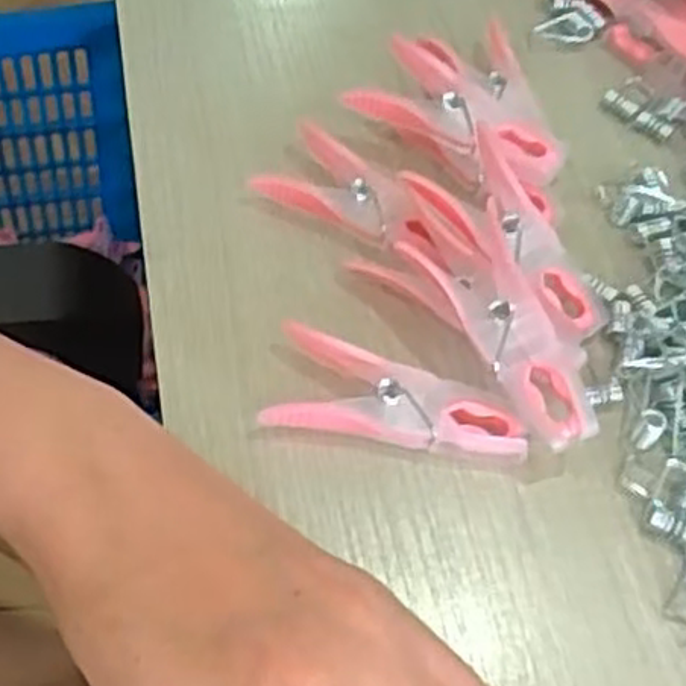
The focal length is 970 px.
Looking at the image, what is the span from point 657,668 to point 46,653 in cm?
20.3

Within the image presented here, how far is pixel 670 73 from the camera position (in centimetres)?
40.0

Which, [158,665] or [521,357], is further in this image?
[521,357]

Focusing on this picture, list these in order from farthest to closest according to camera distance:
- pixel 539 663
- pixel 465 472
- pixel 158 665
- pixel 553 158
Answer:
pixel 553 158
pixel 465 472
pixel 539 663
pixel 158 665

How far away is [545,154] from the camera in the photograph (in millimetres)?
347

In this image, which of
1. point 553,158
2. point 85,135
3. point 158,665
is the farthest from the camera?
point 85,135

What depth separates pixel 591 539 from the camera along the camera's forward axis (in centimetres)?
30.2

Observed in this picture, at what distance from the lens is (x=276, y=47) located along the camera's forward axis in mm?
388

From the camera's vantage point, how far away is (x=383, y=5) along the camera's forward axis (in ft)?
1.291

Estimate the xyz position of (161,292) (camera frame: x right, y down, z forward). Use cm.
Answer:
(-6.2, -1.7, 32.0)

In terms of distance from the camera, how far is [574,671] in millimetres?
280

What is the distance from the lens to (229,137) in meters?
0.358

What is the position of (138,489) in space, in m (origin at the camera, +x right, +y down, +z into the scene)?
(-0.051, 0.036, 0.238)

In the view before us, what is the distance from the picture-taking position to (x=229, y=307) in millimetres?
324

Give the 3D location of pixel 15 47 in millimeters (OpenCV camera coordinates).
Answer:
(-292, -264, 811)

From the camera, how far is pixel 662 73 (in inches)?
15.80

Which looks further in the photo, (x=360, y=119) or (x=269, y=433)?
(x=360, y=119)

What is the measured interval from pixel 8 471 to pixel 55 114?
736 mm

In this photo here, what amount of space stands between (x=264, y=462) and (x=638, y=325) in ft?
0.424

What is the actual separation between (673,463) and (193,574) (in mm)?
159

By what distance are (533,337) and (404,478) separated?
2.28 inches

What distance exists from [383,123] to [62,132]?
64.2 cm
